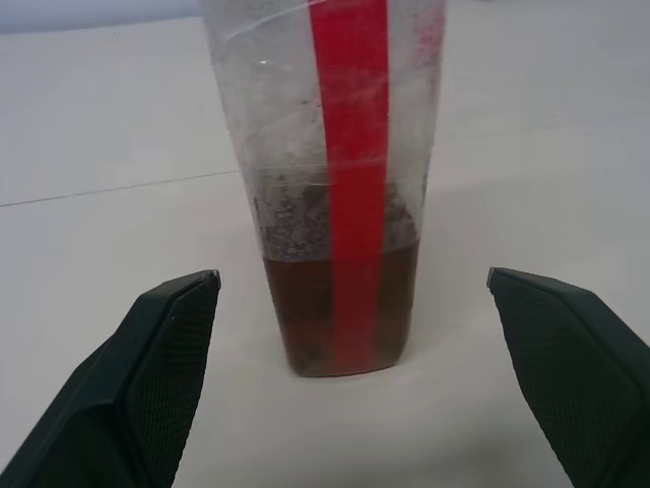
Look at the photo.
Q: Is the distance from the camera to the spot at pixel (374, 253) smaller than the distance from the camera to the spot at pixel (541, 360)? Yes or no?
A: No.
Q: Camera distance of the spot at pixel (346, 188) (meters)?
A: About 0.097 metres.
Q: Assess if the spot at pixel (547, 382) is at a larger distance from the camera than the spot at pixel (401, 299). Yes or no?
A: No.
Q: Find the distance between the spot at pixel (270, 171) and the camera. Report lengths in meters.
A: Its depth is about 0.096 metres.
Q: Depth estimate for the spot at pixel (375, 327), please. Report lengths in meters.
A: Somewhere near 0.131 metres.
Q: Find the distance between the spot at pixel (541, 360) and the spot at pixel (547, 382). Report lengths in meters.
A: I get 0.004 metres.
